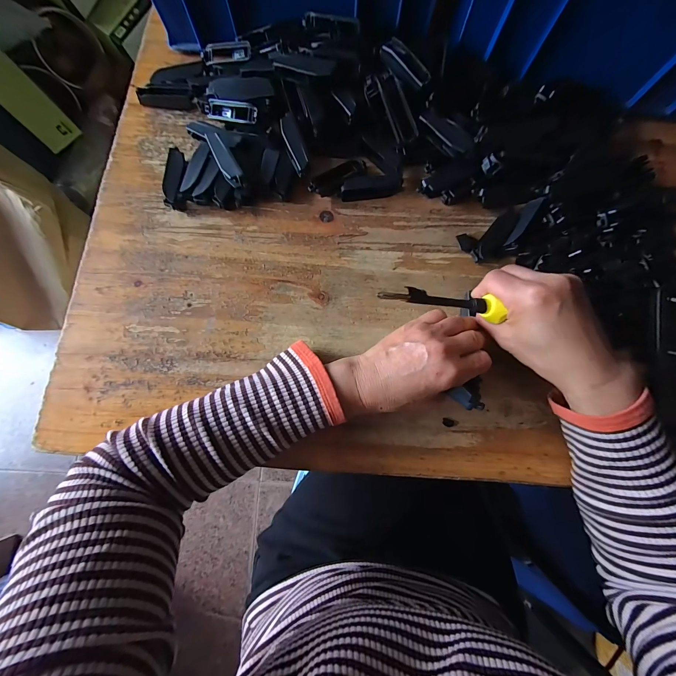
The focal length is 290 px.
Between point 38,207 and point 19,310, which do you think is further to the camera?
point 19,310

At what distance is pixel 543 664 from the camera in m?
0.178

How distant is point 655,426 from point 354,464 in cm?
22.9

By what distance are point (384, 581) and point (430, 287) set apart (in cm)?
30.7

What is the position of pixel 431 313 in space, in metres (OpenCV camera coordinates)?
(0.083, -0.021, 0.258)

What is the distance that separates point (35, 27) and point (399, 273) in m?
1.257

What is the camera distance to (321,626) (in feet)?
0.624

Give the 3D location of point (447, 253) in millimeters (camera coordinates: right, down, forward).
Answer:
(123, -94, 325)

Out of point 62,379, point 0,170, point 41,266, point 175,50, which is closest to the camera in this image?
point 62,379

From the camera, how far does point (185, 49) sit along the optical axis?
375 millimetres

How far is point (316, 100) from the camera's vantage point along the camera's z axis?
313 mm

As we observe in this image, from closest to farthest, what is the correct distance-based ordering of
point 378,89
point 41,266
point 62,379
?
point 62,379, point 378,89, point 41,266

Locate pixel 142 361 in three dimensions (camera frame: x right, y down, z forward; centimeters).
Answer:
(-19.8, 2.4, 29.4)

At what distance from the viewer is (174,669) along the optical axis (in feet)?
2.556

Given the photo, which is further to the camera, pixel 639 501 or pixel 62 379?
pixel 62 379

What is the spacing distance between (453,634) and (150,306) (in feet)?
1.229

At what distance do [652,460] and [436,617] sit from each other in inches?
7.54

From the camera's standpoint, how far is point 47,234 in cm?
64.9

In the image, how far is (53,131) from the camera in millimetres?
800

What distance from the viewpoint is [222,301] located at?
30.7 centimetres

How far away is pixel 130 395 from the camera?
283 millimetres

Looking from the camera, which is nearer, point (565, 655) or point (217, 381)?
point (217, 381)

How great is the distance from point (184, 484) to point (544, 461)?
1.051 feet
